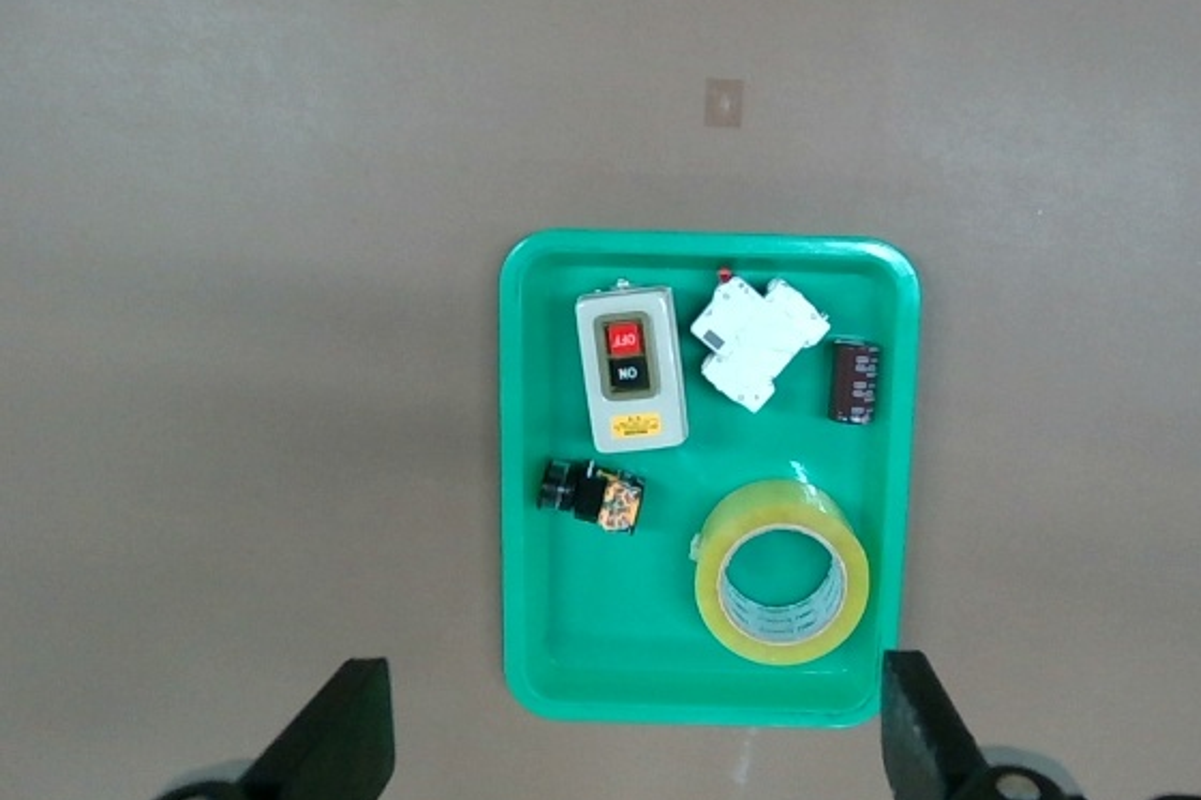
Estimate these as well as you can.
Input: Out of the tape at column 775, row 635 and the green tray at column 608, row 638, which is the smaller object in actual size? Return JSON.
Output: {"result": "tape"}
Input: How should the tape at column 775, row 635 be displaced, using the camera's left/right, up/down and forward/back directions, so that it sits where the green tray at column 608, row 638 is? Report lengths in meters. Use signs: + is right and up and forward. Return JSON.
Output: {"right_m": -0.114, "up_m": -0.017, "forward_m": 0.045}
